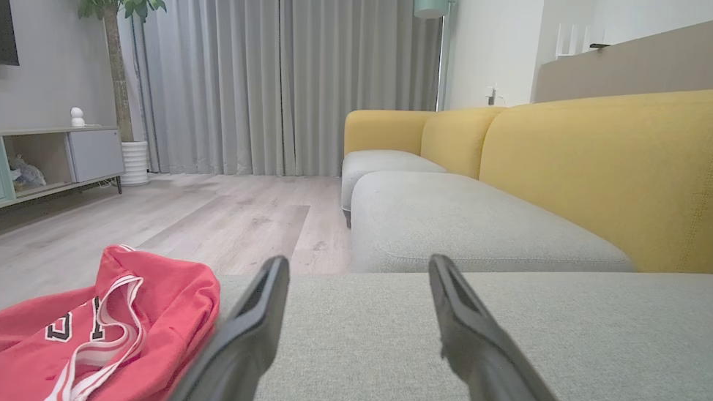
How far away does the spot at x=226, y=165 sit from the point where this was shot, in m? Reply in plain English.

It's 3.77 m away.

As seen in the photo, which lies farther from the camera: the pale wood-plank floor located at x=218, y=215 or the spot at x=277, y=132? Reply in plain English.

The spot at x=277, y=132.

The spot at x=613, y=86 — depth, in m? Reply in plain English.

I'd say 1.33 m.

Could you tell me how far apart the spot at x=273, y=94 and the spot at x=159, y=391 really are, in m? Reply in plain English.

Roughly 3.71 m.

the spot at x=159, y=391 further from lens than the spot at x=178, y=14

nope

Estimate the camera's range to the spot at x=138, y=127. Use m. Reply in plain English.

It's roughly 3.63 m from the lens.

How much distance separates the camera from the spot at x=273, y=94, in m? Reply in plain English.

3.69 m from the camera.

